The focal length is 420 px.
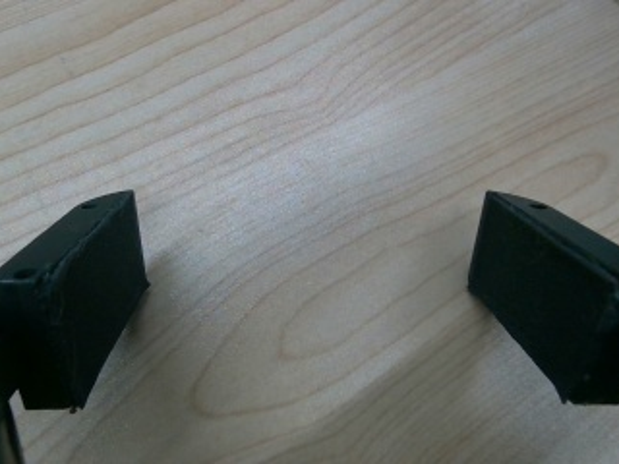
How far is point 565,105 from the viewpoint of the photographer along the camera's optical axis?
13.0cm

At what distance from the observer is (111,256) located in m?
0.076

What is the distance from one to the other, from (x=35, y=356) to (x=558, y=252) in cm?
8.6

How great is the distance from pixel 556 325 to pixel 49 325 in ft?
0.270

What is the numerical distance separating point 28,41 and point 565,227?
0.501ft

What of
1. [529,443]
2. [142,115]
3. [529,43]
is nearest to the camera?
[529,443]

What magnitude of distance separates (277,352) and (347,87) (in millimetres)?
80

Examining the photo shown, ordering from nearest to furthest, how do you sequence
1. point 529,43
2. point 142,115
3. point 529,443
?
point 529,443
point 142,115
point 529,43

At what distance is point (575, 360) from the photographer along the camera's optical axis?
0.070 meters

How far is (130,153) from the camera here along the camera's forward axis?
4.39 inches

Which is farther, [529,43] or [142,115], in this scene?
[529,43]

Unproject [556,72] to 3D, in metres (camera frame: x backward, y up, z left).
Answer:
(-0.135, 0.050, -0.077)

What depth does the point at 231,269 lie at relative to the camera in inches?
3.98

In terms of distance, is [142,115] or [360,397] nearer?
[360,397]

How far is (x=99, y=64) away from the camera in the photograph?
122 millimetres

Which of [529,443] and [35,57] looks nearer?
[529,443]

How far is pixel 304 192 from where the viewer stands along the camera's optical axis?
0.365ft

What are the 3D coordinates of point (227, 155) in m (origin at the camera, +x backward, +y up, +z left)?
(-0.114, 0.021, 0.023)

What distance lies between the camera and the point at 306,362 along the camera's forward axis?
0.094m

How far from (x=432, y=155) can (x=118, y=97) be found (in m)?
0.091

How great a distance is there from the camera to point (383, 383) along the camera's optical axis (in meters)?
0.094

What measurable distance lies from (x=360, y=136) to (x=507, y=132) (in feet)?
0.141

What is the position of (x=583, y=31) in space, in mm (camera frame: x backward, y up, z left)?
(-143, 66, -90)
